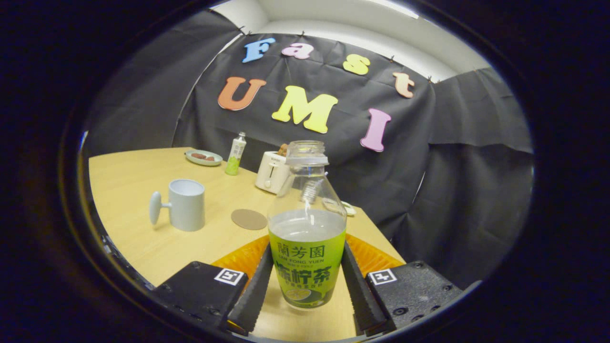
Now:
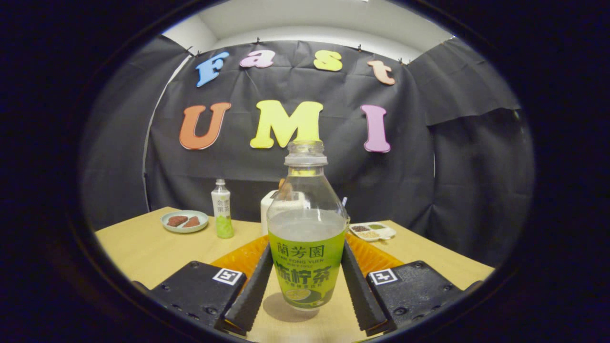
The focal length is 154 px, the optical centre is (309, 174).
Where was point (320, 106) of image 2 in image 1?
[335, 101]
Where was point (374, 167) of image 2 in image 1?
[363, 161]
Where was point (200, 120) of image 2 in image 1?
[238, 89]
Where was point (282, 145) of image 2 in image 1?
[295, 122]
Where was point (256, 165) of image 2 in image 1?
[271, 132]
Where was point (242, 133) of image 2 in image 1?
[268, 106]
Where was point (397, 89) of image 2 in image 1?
[411, 103]
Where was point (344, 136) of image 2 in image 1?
[346, 129]
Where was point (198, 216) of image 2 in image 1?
[215, 157]
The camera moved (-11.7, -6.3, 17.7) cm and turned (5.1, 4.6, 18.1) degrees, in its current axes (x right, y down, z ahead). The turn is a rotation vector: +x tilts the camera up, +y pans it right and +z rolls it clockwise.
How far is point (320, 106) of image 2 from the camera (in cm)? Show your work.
In image 1: (335, 101)
Lens distortion: too large to triangulate
Depth ≈ 71.5 cm
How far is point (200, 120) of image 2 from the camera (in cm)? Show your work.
In image 1: (238, 89)
Lens distortion: too large to triangulate
Depth ≈ 62.3 cm
